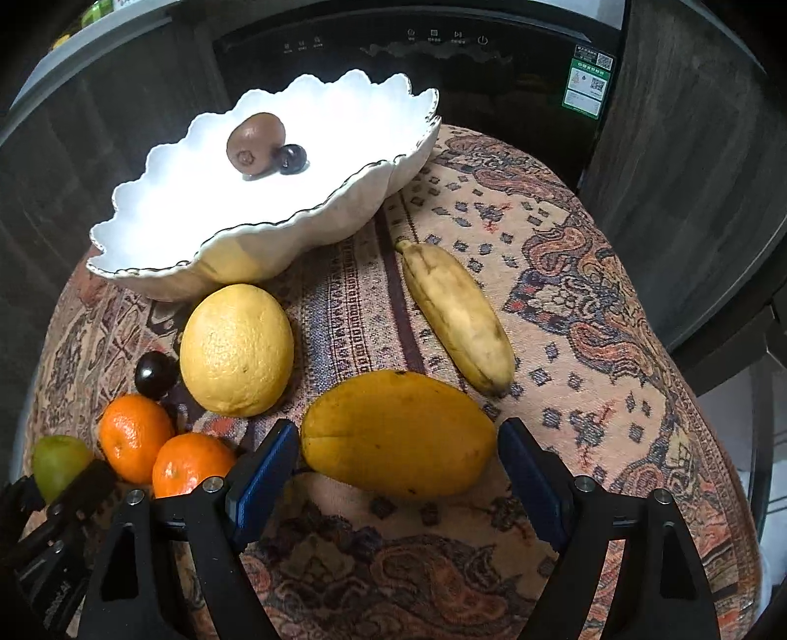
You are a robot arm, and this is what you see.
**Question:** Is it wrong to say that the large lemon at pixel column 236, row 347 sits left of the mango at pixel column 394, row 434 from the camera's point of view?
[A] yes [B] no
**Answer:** B

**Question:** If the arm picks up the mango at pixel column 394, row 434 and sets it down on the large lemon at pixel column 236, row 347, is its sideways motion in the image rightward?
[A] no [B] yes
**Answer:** A

